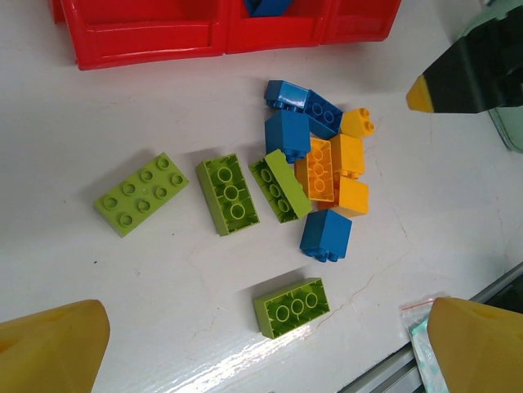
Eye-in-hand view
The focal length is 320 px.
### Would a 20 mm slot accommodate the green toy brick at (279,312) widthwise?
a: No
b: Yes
a

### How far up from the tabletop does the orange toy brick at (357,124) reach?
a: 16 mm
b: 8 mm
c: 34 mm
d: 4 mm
c

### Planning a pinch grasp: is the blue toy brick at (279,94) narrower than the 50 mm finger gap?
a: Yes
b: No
a

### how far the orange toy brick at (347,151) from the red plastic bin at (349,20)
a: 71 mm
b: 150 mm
b

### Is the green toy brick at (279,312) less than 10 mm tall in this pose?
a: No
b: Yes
a

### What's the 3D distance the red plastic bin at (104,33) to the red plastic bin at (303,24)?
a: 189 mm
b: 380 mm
a

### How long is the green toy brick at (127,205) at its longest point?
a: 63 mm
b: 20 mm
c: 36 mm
a

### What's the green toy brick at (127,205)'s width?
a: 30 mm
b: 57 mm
a

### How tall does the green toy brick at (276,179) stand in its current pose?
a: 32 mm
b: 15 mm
a

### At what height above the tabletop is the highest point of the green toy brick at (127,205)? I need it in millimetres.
23 mm

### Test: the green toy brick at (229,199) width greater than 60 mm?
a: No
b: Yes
a

